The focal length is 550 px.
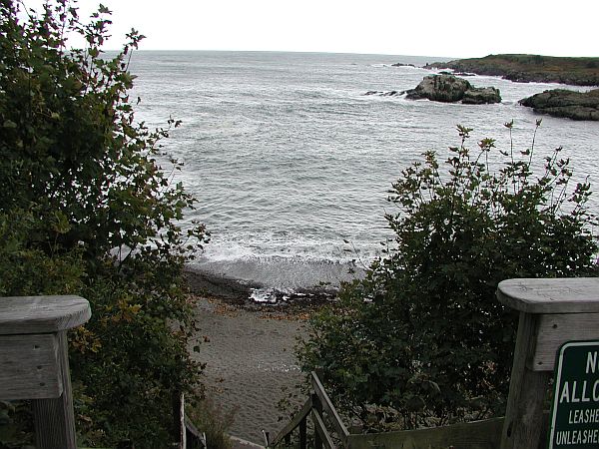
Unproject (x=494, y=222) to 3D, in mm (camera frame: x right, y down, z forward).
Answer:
(2051, -26, 5793)

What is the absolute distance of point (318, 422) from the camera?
494cm

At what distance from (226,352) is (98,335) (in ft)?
29.9

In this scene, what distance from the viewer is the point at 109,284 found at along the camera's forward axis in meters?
5.50

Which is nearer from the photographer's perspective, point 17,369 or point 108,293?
point 17,369

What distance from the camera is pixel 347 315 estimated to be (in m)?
6.77

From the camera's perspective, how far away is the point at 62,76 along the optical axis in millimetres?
5691

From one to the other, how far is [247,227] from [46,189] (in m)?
18.7

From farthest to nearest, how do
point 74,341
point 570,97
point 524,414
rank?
1. point 570,97
2. point 74,341
3. point 524,414

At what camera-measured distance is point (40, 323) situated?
1801mm

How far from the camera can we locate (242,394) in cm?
1122

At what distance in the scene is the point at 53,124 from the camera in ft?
18.2

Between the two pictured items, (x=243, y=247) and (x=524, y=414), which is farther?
(x=243, y=247)

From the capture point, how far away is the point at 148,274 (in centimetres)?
590

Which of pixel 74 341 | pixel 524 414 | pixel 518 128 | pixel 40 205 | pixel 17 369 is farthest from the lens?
pixel 518 128

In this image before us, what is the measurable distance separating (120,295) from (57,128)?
6.18ft

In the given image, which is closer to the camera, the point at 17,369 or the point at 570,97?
the point at 17,369

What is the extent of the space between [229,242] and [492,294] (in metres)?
17.6

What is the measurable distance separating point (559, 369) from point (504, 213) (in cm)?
439

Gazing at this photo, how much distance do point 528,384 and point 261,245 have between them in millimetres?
20221

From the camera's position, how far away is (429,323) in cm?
577

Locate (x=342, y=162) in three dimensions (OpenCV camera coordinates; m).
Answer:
(3.10, -4.46, 39.38)

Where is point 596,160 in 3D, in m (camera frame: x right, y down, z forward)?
(21.35, -4.63, 39.62)
